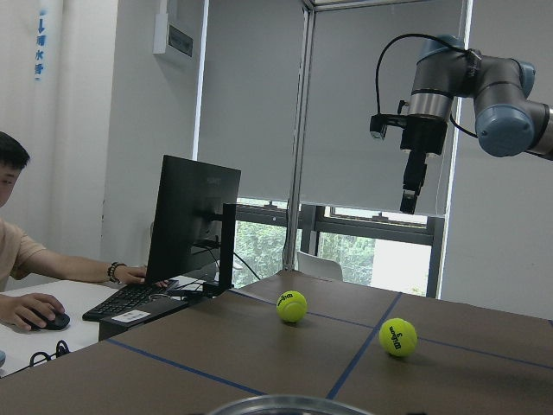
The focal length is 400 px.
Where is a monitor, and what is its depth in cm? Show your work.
Pixel: (193, 229)
Edge pixels: (189, 275), (205, 162)
Apparent size = √((205 - 189)² + (275 - 162)²) = 114 px
True size ≈ 32.5 cm
Depth = focal length · true size / apparent size = 400 · 32.5 / 114 = 114.0 cm
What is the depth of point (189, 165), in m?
1.062
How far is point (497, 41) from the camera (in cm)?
215.3
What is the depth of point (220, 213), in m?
1.291
